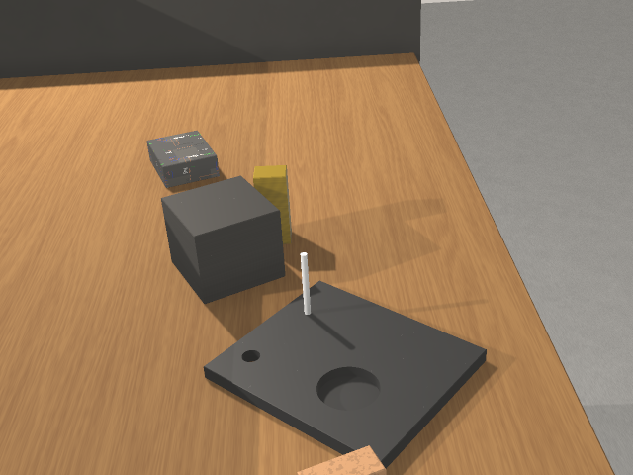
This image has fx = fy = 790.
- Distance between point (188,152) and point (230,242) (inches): 11.6
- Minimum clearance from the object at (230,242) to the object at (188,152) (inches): 6.6
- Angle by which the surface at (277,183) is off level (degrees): 90
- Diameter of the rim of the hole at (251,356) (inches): 0.7
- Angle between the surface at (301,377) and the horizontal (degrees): 0
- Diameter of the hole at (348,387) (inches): 2.1
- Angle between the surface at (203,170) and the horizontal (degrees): 90
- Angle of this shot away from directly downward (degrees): 59
